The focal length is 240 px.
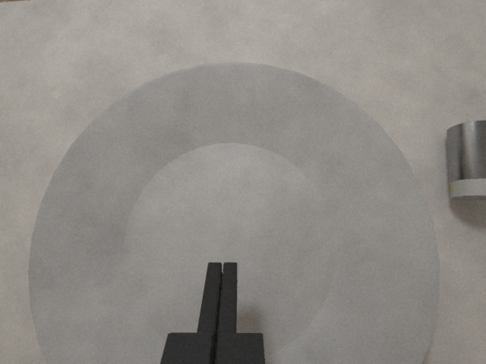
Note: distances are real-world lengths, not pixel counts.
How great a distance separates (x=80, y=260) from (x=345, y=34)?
10.66 inches

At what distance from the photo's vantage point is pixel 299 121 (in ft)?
0.587

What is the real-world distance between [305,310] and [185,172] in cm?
13.1

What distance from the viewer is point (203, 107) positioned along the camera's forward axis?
0.186m

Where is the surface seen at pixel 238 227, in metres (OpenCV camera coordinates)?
(-0.003, 0.033, 0.178)

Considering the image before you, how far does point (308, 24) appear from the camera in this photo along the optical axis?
0.205m

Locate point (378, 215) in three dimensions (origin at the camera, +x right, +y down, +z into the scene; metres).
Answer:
(0.092, 0.023, 0.164)

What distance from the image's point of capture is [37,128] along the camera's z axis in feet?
0.675

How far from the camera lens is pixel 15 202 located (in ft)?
0.644

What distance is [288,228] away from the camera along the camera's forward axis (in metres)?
0.176

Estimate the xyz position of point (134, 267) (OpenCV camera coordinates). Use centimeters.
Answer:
(-7.9, 6.3, 17.8)

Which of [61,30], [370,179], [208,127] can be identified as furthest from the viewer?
[61,30]

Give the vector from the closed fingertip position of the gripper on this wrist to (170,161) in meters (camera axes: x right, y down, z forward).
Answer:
(-0.045, -0.069, 0.049)

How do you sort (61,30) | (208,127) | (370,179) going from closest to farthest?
(370,179) < (208,127) < (61,30)

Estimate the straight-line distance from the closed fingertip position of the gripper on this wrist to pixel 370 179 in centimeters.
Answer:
11.6

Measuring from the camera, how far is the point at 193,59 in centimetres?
20.7

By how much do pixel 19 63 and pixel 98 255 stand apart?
189 mm

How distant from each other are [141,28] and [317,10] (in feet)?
0.506

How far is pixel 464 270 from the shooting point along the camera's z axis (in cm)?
16.8

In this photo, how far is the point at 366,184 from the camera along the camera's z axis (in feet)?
0.551

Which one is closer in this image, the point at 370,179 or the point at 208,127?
the point at 370,179

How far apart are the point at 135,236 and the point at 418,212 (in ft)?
0.643

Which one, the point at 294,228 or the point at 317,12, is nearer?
the point at 294,228

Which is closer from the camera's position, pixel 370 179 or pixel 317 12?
pixel 370 179

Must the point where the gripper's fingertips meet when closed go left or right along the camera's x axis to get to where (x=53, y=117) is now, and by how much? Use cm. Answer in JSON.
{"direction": "left", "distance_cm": 15.0}
